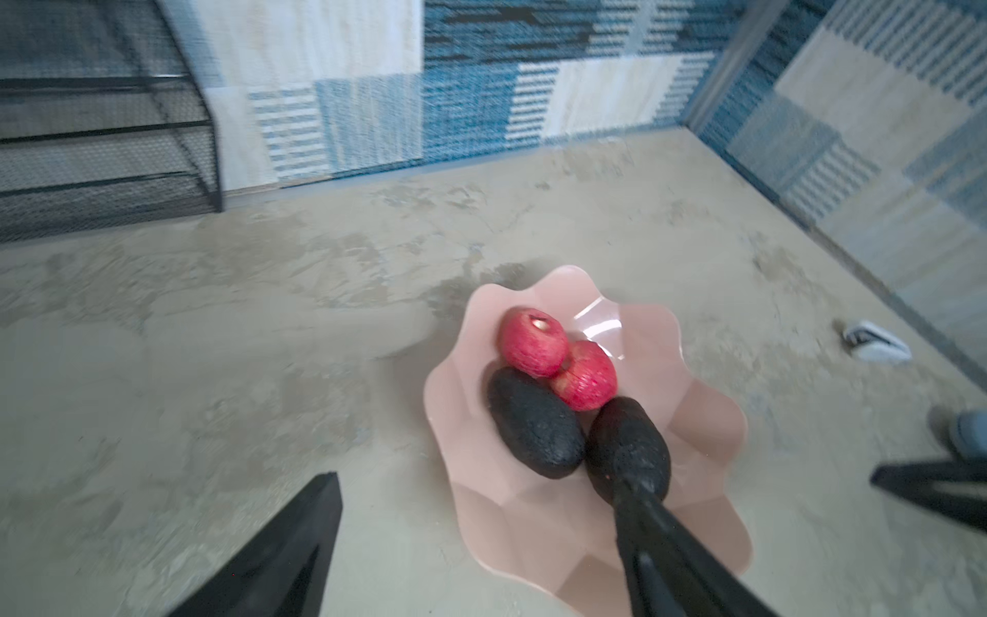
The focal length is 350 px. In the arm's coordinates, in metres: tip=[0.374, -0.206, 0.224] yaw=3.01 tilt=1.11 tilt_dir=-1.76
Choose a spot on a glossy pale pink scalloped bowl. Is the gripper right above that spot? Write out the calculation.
Glossy pale pink scalloped bowl: pixel (536, 525)
Where the gripper would land: (438, 546)
Gap right in the image ~ 0.069 m
Gap up in the image ~ 0.009 m
Image right, in the arm's axes = (cos(yaw), sin(yaw)) = (cos(3.01), sin(3.01)) = (-0.991, 0.131)
Image up, in the arm's axes = (-sin(yaw), cos(yaw)) = (-0.131, -0.991)
Move = gap right * image right + gap up * image up = 0.069 * (-0.991, 0.131) + 0.009 * (-0.131, -0.991) = (-0.070, 0.000) m
New position = tip + move = (0.374, -0.206) + (-0.070, 0.000) = (0.304, -0.206) m
Length of the move = sqrt((-0.070)**2 + 0.000**2) = 0.070 m
Lined up (within 0.02 m)? 0.070 >= 0.02, so no
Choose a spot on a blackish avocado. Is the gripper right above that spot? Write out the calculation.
Blackish avocado: pixel (536, 420)
Where the gripper would land: (438, 546)
Gap right in the image ~ 0.067 m
Gap up in the image ~ 0.070 m
Image right, in the arm's axes = (cos(yaw), sin(yaw)) = (cos(3.01), sin(3.01)) = (-0.991, 0.131)
Image up, in the arm's axes = (-sin(yaw), cos(yaw)) = (-0.131, -0.991)
Move = gap right * image right + gap up * image up = 0.067 * (-0.991, 0.131) + 0.070 * (-0.131, -0.991) = (-0.076, -0.061) m
New position = tip + move = (0.374, -0.206) + (-0.076, -0.061) = (0.298, -0.267) m
Length of the move = sqrt((-0.076)**2 + (-0.061)**2) = 0.097 m
Lined up (within 0.02 m)? 0.097 >= 0.02, so no
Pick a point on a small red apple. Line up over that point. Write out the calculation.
Small red apple: pixel (584, 384)
Where the gripper would land: (438, 546)
Gap right in the image ~ 0.113 m
Gap up in the image ~ 0.101 m
Image right, in the arm's axes = (cos(yaw), sin(yaw)) = (cos(3.01), sin(3.01)) = (-0.991, 0.131)
Image up, in the arm's axes = (-sin(yaw), cos(yaw)) = (-0.131, -0.991)
Move = gap right * image right + gap up * image up = 0.113 * (-0.991, 0.131) + 0.101 * (-0.131, -0.991) = (-0.125, -0.085) m
New position = tip + move = (0.374, -0.206) + (-0.125, -0.085) = (0.249, -0.291) m
Length of the move = sqrt((-0.125)**2 + (-0.085)**2) = 0.151 m
Lined up before moving (within 0.02 m)? 0.151 >= 0.02, so no
